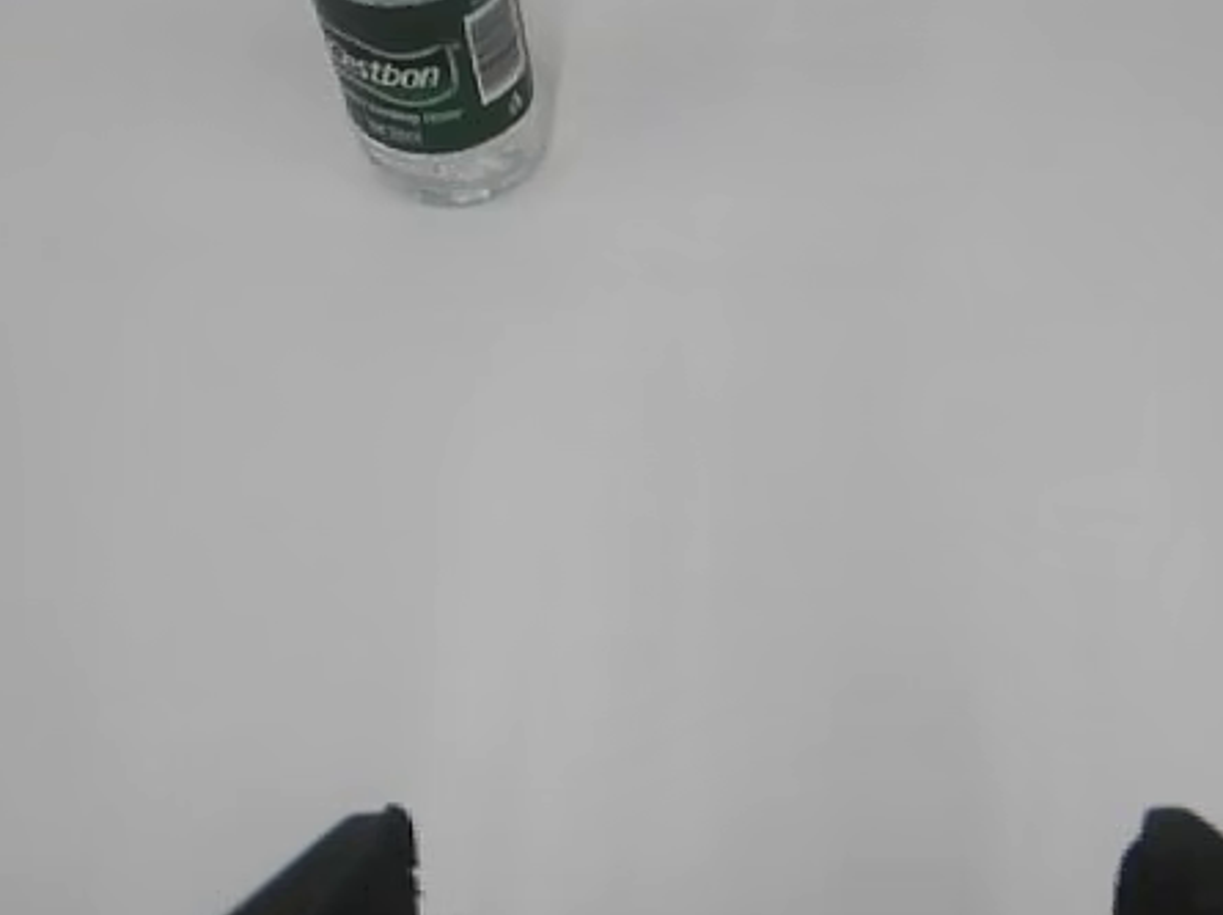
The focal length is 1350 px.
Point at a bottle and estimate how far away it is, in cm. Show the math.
Location: (430, 56)
Edge pixels: (344, 94), (527, 57)
Span in pixels = sqrt((527 - 344)^2 + (94 - 57)^2) = 187 px
Actual span: about 6.0 cm
Depth = focal length * actual span / span in pixels = 1350 * 6.0 / 187 = 43.3 cm
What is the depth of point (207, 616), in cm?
39.9
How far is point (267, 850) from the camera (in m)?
0.369
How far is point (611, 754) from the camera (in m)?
0.382
